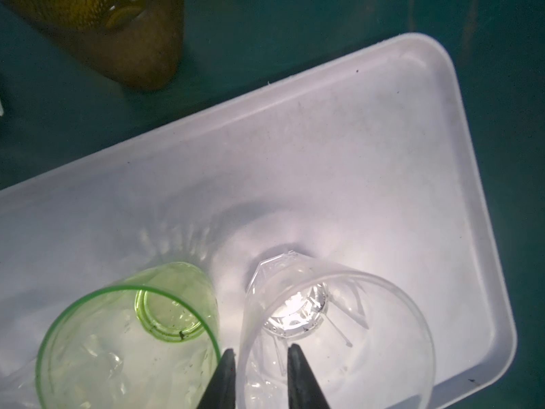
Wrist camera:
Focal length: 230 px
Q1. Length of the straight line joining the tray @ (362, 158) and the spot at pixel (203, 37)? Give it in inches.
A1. 5.5 in

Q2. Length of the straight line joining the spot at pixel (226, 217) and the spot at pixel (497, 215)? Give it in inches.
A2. 8.8 in

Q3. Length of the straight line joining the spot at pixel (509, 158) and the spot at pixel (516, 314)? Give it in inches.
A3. 5.0 in

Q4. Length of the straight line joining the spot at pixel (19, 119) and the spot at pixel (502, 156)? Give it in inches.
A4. 14.1 in

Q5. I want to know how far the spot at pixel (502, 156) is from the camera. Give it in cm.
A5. 19.8 cm

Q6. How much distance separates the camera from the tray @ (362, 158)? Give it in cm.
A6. 17.9 cm

